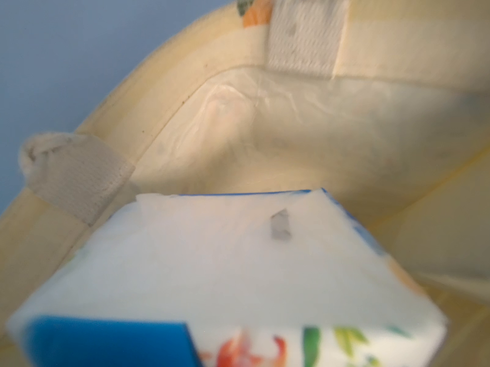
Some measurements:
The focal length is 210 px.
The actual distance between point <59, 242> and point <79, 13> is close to 6.8 in.
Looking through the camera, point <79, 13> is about 6.3 in away.
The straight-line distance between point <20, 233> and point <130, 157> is 2.1 in.
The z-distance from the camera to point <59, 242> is 3.6 in.
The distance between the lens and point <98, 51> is 7.2 in.
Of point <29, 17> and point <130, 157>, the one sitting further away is point <29, 17>.
